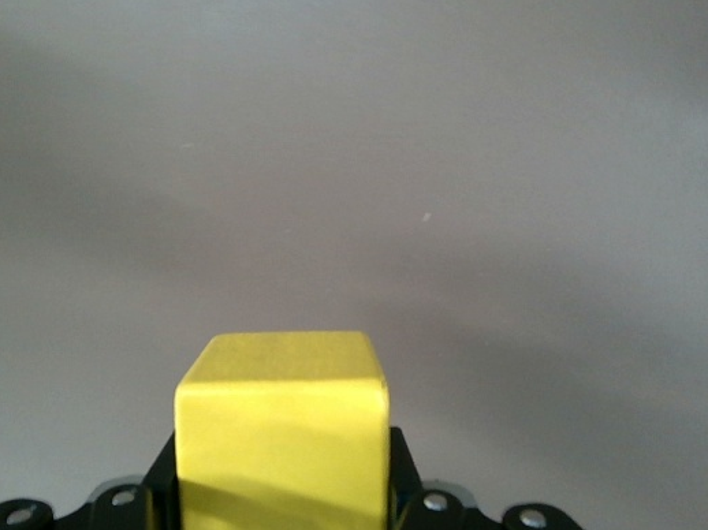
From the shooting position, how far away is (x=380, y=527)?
12.6 centimetres

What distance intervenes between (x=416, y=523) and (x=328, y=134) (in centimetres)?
28.5

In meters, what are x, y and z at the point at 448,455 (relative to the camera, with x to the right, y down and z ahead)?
(0.073, 0.148, 0.416)

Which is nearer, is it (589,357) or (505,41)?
(505,41)

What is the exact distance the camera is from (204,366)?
0.133 metres

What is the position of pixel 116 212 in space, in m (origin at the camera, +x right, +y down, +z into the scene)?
(-0.176, -0.039, 0.383)

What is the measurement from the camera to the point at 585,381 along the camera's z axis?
1.274ft

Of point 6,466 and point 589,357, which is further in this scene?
point 6,466

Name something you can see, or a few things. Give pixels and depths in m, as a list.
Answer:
- block (280,452): 0.122 m

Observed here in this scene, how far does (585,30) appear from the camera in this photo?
32.4 centimetres

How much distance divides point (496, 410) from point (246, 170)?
0.836ft

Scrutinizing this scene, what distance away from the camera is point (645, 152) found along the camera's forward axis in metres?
0.341

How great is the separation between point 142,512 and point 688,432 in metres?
0.408

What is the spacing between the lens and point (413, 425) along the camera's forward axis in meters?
0.411

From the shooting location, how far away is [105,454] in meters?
0.447

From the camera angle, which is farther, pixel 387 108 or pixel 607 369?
pixel 607 369

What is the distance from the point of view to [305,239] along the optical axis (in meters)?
0.376

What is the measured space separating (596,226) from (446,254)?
0.099 m
